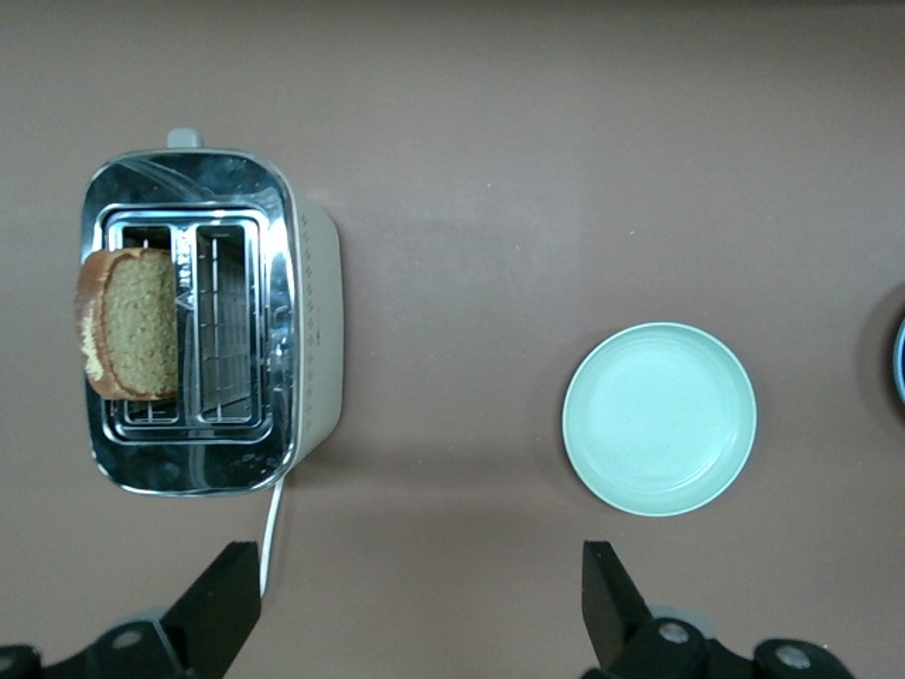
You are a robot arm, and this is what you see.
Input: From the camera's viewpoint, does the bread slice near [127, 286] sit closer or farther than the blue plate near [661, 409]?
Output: closer
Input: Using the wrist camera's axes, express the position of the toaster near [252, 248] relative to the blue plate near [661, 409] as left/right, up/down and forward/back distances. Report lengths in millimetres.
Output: left: 357 millimeters; up: 135 millimeters; back: 189 millimeters
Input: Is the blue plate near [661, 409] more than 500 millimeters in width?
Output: no
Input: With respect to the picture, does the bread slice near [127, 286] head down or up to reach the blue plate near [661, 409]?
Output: down
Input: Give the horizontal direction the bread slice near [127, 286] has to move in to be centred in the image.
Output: right
